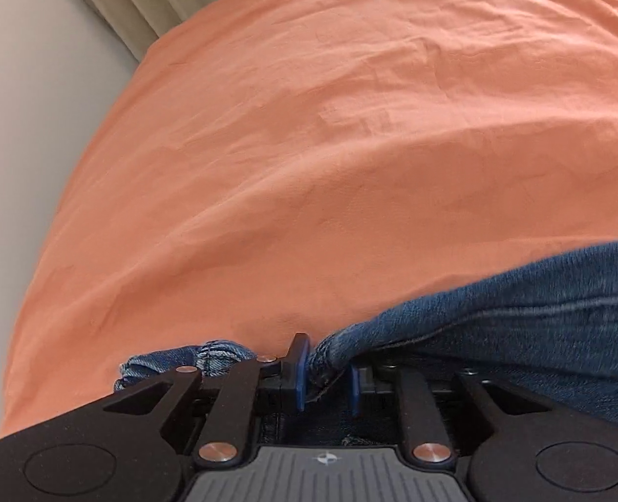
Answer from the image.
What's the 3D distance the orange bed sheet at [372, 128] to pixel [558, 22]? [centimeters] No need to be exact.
about 24 centimeters

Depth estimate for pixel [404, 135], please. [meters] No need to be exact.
about 0.21 meters

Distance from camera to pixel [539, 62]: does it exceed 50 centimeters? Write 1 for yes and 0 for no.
0

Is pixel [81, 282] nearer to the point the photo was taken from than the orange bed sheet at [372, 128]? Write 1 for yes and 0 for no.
0

